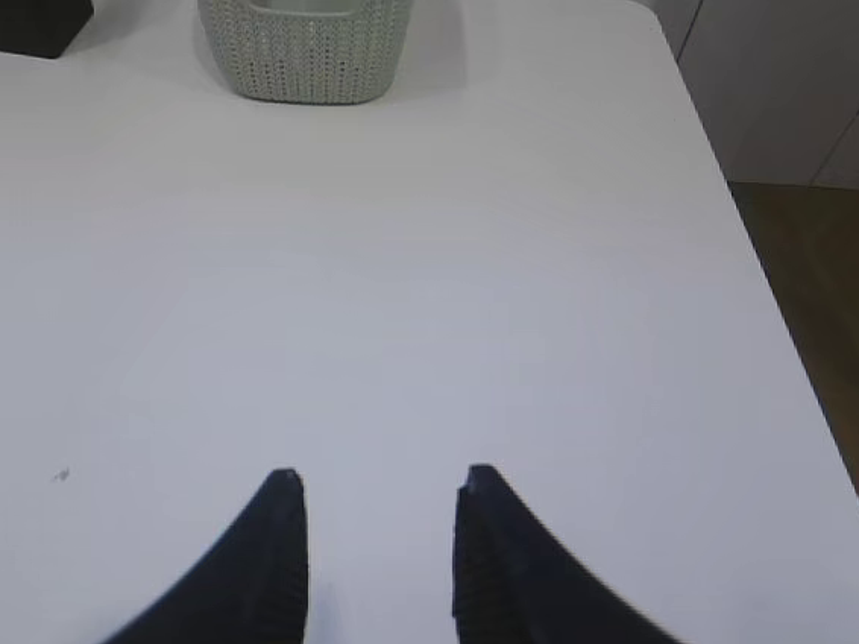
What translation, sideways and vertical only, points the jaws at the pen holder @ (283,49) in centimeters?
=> 5.5 centimetres to the left, then 3.9 centimetres up
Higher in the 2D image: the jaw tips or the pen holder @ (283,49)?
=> the pen holder @ (283,49)
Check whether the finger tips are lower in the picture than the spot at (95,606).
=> no
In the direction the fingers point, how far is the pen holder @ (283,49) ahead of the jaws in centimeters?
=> 43.7 centimetres
